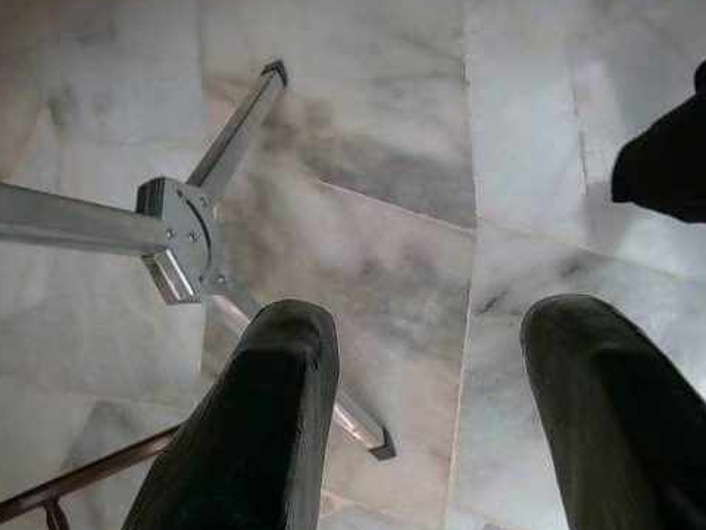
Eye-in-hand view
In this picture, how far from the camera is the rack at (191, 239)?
approximately 42.6 centimetres
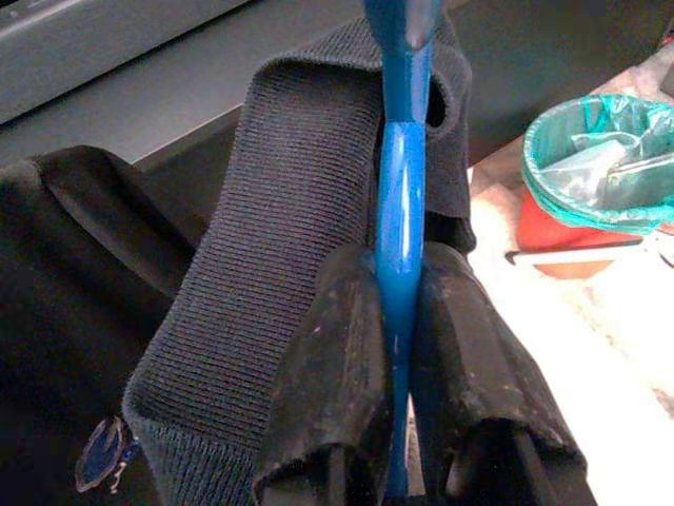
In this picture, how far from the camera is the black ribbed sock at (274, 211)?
approximately 11.4 centimetres
